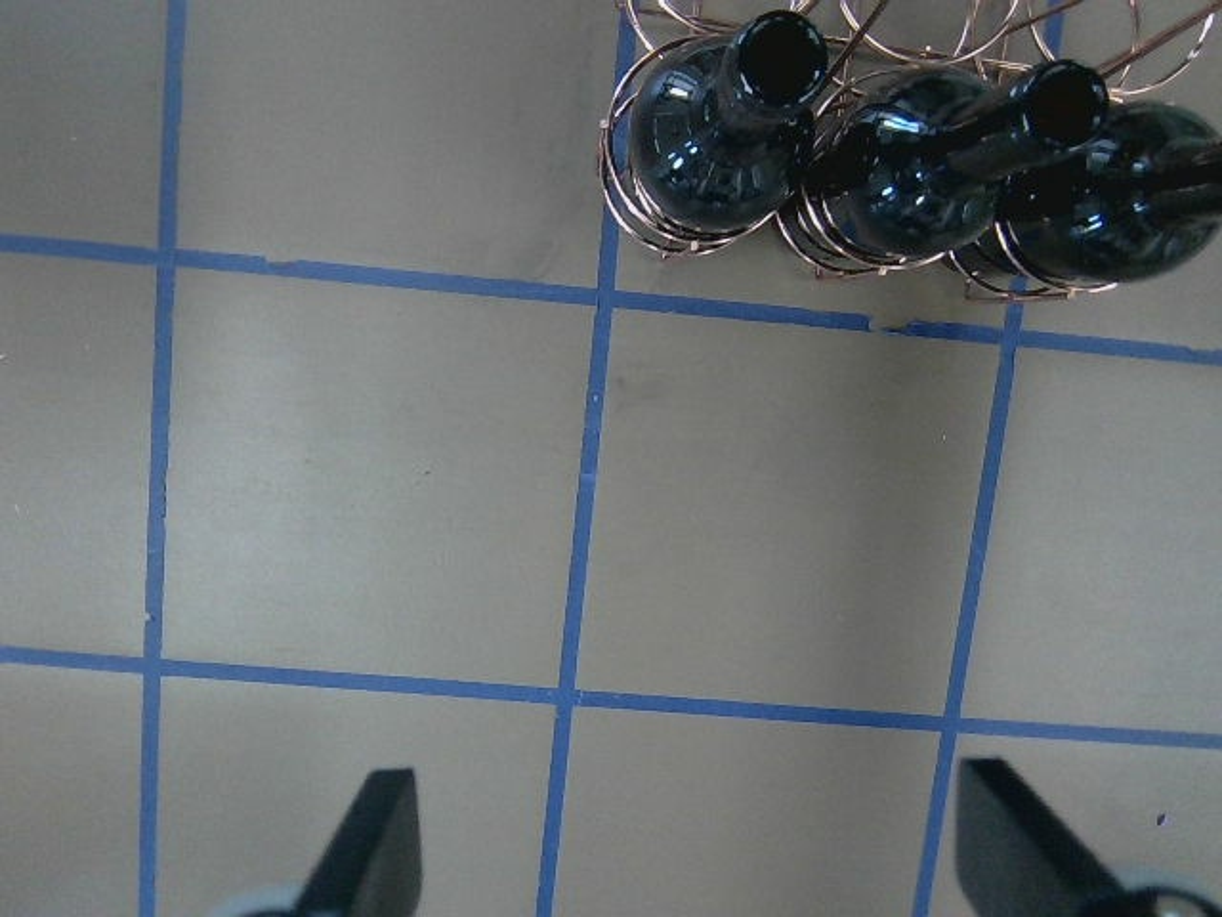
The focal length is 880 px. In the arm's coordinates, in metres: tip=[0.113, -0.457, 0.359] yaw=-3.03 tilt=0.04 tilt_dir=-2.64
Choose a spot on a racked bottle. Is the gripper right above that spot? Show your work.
Racked bottle: at (694, 144)
Where the gripper would land: (617, 509)
Error right in the image ≈ 0.025 m
Error up in the image ≈ 0.158 m
Image right, in the arm's axes = (cos(yaw), sin(yaw)) = (cos(-3.03), sin(-3.03)) = (-0.994, -0.111)
Image up, in the arm's axes = (-sin(yaw), cos(yaw)) = (0.111, -0.994)
Move = error right × image right + error up × image up = 0.025 × (-0.994, -0.111) + 0.158 × (0.111, -0.994) = (-0.007, -0.160) m
Target = tip + move = (0.113, -0.457) + (-0.007, -0.160) = (0.106, -0.617) m
Length of the move = √((-0.007)² + (-0.160)²) = 0.160 m
Lined up (within 0.02 m)? 0.160 ≥ 0.02, so no
